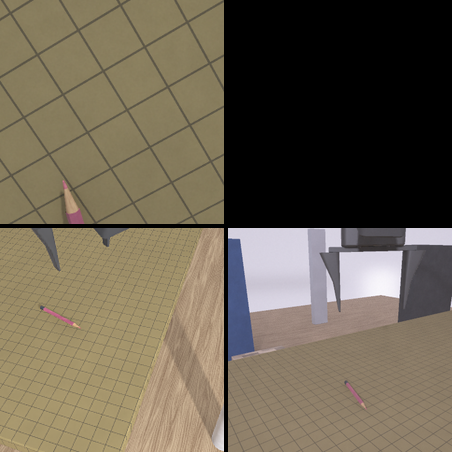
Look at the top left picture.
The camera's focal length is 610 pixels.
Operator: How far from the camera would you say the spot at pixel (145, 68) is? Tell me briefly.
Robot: It's roughly 28.8 centimeters from the lens.
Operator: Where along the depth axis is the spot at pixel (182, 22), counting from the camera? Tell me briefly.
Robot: Approximately 28.2 centimeters.
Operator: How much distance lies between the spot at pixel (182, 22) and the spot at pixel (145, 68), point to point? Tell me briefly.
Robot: Roughly 2.7 centimeters.
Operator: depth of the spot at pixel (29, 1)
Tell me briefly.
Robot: The camera is 27.8 centimeters from the spot at pixel (29, 1).
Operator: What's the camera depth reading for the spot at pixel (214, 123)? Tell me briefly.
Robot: I'd say 29.7 centimeters.
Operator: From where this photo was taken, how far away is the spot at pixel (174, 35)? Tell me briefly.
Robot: 28.4 centimeters or so.
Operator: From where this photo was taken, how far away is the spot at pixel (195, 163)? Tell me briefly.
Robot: Depth: 30.4 centimeters.
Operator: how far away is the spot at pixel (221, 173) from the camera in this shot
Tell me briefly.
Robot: About 30.6 centimeters from the camera.
